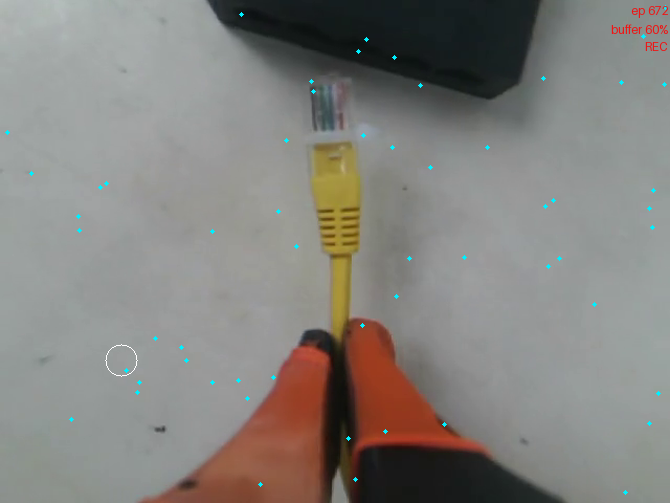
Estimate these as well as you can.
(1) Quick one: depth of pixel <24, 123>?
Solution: 0.152 metres.
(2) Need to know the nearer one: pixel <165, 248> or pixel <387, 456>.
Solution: Going with pixel <387, 456>.
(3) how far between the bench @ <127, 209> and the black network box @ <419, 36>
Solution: approx 0.096 metres
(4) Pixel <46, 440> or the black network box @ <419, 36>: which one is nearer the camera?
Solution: The black network box @ <419, 36>, by the look of it.
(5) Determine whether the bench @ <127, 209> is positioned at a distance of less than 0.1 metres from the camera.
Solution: No.
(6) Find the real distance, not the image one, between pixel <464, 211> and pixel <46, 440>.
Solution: It comes to 0.143 metres.
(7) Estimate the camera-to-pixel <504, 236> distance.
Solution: The depth is 0.157 metres.
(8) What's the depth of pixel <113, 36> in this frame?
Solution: Its depth is about 0.153 metres.
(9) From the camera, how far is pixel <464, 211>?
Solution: It's 0.157 metres away.
